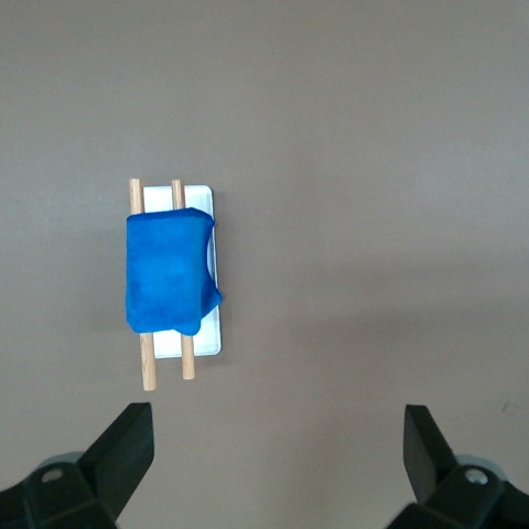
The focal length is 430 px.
(1) From the wrist cam's point of view, where is the blue towel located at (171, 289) relative to the gripper's aim, horizontally and vertically, in centimetres? Reply in plain English.
Solution: 14.2 centimetres left and 1.1 centimetres up, roughly.
(2) Looking down the gripper's axis, how far ahead of the tips is the blue towel, in centimetres? Reply in plain English.
Solution: 32.2 centimetres or so.
